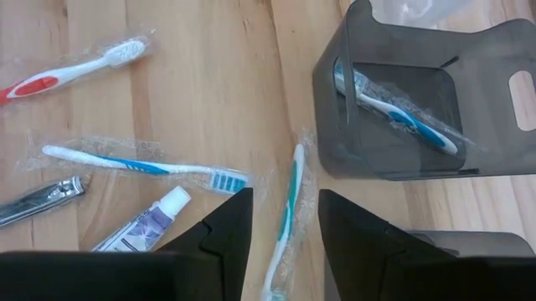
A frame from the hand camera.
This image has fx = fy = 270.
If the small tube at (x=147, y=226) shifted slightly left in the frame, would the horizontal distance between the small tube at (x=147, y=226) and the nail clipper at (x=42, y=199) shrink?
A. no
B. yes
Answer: B
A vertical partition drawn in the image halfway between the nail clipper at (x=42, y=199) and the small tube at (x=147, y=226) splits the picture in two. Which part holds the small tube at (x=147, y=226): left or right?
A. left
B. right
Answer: B
